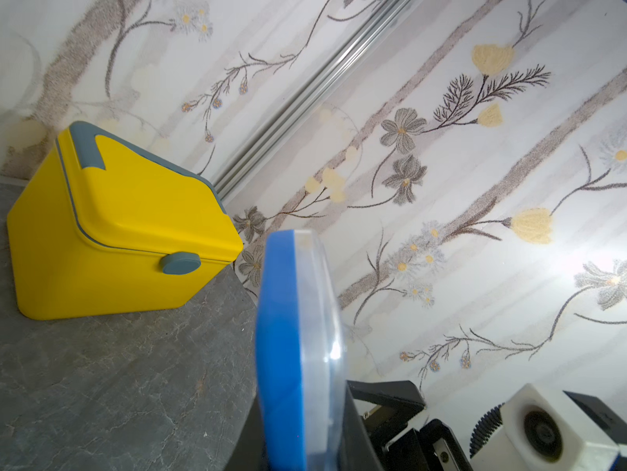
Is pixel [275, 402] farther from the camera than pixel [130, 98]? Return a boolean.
false
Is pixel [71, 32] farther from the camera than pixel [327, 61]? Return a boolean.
false
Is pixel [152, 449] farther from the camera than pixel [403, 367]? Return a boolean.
false
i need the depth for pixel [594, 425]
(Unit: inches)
4.9
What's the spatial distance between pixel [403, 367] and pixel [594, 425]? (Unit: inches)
20.2
